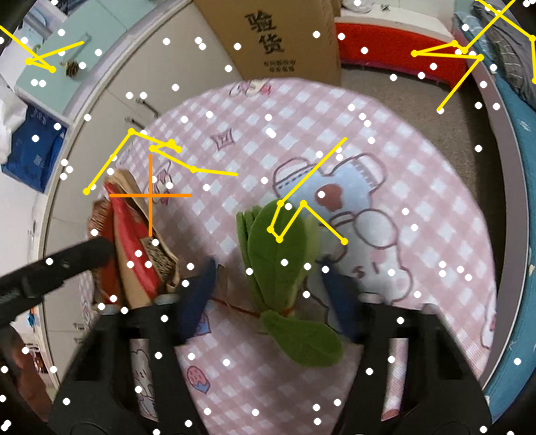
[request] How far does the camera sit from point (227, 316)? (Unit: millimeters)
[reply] 147
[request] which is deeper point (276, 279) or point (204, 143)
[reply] point (204, 143)
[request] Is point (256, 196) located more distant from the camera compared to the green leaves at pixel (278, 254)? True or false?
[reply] True.
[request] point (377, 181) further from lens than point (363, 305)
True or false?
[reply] True.
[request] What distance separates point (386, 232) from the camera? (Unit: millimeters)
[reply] 126
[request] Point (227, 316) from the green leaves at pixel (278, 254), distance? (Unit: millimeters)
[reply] 82
